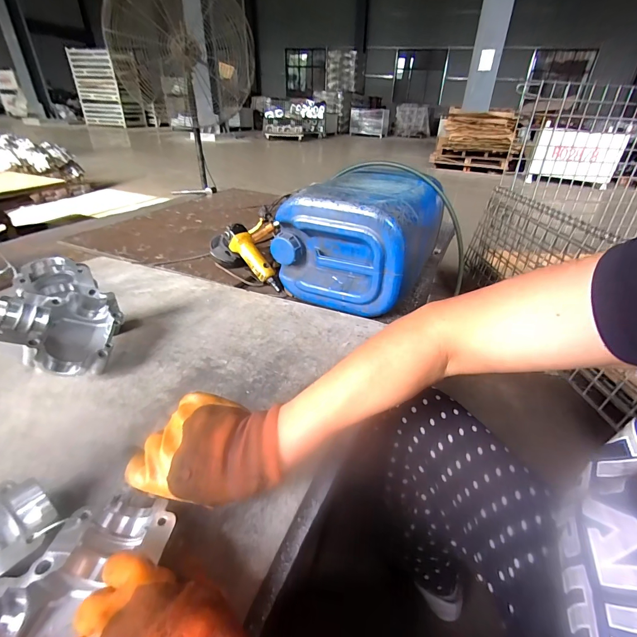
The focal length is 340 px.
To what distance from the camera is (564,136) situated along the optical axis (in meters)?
1.301

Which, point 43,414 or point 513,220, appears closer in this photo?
point 43,414

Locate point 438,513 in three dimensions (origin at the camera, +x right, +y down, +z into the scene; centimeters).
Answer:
(16.8, 26.8, 47.3)

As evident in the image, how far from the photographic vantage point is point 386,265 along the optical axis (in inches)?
24.31

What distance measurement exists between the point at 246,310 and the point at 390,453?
385mm

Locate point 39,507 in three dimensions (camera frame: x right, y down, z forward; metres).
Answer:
(-0.262, 0.177, 0.342)

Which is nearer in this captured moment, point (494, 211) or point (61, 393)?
point (61, 393)

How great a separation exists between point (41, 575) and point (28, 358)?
31.7 centimetres

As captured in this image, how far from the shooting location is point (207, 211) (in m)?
1.314

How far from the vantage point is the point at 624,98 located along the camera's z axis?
3.962ft

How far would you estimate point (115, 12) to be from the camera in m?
1.653

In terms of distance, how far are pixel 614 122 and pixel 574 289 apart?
1.648 m

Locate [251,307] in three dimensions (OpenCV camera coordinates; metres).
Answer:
(-0.137, -0.025, 0.711)

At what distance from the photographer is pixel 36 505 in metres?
0.343

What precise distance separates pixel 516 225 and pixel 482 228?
0.811ft

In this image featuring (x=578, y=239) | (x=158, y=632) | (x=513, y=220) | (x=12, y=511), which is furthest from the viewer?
(x=513, y=220)

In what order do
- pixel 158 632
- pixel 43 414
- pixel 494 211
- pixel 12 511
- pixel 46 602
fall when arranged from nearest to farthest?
pixel 158 632
pixel 46 602
pixel 12 511
pixel 43 414
pixel 494 211

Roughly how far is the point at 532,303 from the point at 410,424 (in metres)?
0.293

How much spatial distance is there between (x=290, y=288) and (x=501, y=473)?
0.517 metres

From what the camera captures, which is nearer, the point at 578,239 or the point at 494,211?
the point at 578,239

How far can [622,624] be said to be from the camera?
17.0 cm

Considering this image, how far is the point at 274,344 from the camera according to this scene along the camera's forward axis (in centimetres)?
60.3

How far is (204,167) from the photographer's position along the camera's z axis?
7.530 ft
